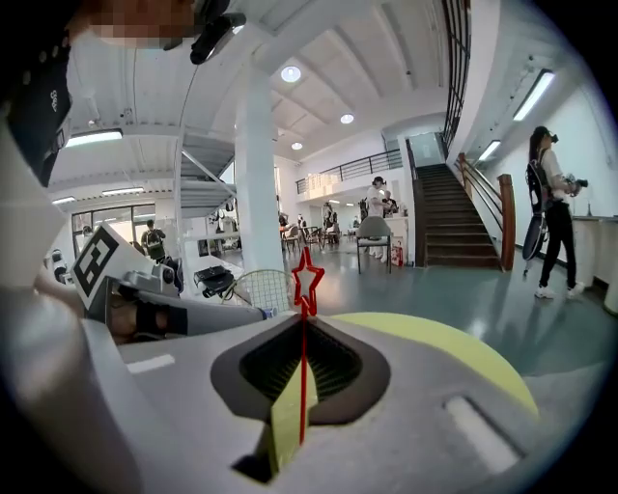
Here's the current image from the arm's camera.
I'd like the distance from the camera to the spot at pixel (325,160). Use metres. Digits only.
6.80
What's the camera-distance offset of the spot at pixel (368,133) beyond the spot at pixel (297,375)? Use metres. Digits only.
5.02
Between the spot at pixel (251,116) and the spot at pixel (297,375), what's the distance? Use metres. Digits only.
1.50
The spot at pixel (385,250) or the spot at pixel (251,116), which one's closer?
spot at pixel (251,116)
